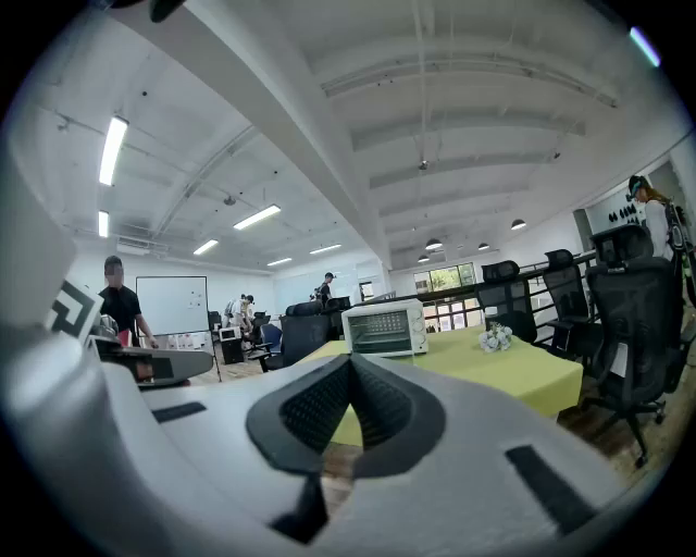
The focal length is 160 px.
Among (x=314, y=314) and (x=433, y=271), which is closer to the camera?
(x=314, y=314)

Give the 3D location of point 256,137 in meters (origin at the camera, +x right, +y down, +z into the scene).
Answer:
(-1.373, -2.012, 1.793)

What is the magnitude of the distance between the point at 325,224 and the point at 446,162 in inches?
150.56

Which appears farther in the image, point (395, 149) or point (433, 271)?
point (433, 271)

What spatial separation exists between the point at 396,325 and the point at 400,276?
5.125 m

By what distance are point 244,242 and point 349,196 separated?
16.862ft

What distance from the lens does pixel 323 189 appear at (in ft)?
4.982

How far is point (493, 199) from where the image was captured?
13.136 ft

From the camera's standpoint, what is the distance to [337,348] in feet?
3.619

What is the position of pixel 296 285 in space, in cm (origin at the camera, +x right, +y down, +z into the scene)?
(-206.1, 40.3, 613.6)

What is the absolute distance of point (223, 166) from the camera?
227.2cm

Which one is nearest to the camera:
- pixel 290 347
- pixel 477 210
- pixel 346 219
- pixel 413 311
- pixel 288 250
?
pixel 413 311

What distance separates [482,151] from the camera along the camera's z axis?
2.467m

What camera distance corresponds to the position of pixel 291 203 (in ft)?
12.830

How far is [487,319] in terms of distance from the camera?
0.740 meters

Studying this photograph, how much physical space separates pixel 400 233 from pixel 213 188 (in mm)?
5557

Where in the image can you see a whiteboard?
[173,305]

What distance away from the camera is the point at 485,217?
15.742 feet
